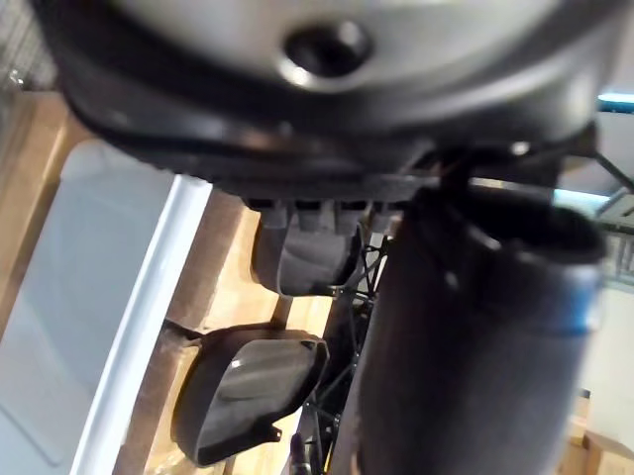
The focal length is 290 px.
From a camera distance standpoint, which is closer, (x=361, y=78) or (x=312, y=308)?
(x=361, y=78)

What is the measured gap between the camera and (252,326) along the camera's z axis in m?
0.385

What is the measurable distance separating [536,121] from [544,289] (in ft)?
0.086

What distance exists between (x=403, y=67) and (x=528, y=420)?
6.0 centimetres

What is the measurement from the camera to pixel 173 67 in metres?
0.042

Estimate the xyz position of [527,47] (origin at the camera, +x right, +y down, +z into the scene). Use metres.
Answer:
(0.026, -0.027, 0.039)

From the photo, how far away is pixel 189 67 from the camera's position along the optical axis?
4.2 cm

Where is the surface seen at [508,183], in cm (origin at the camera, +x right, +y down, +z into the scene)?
(3.2, -1.3, 5.4)

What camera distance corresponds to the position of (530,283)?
0.144 ft

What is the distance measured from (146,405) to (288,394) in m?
0.214

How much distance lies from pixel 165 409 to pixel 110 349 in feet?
0.322

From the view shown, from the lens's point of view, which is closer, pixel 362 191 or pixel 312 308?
pixel 362 191

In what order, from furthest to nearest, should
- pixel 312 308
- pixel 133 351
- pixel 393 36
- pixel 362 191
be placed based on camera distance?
pixel 312 308, pixel 133 351, pixel 362 191, pixel 393 36

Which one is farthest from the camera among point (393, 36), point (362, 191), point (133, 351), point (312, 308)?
point (312, 308)

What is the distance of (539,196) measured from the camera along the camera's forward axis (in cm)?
5.3

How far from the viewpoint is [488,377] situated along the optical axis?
0.050m

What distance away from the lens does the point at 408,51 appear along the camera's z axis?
4.0 cm

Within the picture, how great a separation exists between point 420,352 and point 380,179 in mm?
36

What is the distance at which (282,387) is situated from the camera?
464 mm

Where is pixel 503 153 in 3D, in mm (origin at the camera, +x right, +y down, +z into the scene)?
(30, -18, 52)

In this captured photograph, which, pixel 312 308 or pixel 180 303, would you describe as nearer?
pixel 180 303

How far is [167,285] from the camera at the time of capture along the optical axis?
0.938 ft

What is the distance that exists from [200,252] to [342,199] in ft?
0.901
